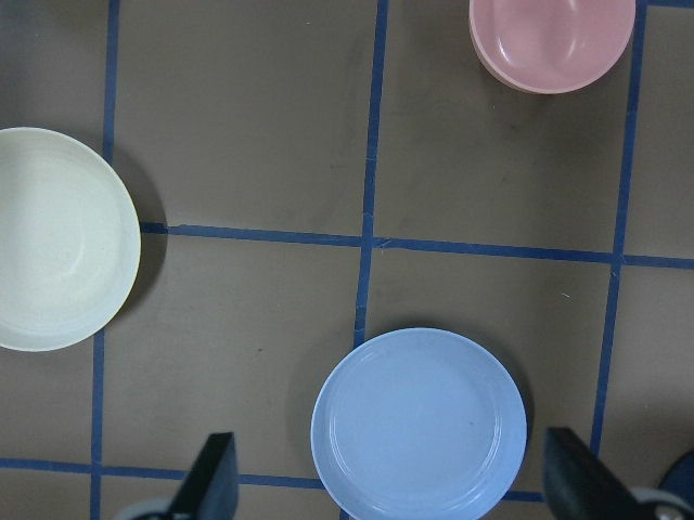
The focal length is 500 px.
Input: Find the distance between the point at 336,399 and the camera. Give it in cm. Roughly is fine.
Output: About 48 cm from the camera.
Input: is the camera less than 100 cm away from the point at 298,478
Yes or no?
Output: Yes.
Input: Estimate the distance from the camera to the point at 125,348. Give it in cm. Roughly is fine.
Output: It's about 48 cm away.
Input: From this vantage point, how far off is the point at 152,163, in cm? Roughly is fine.
Output: Maybe 47 cm.
Input: what is distance between the point at 196,242 and the point at 298,478
Give it in cm. Roughly is fine.
Output: 25 cm or so.
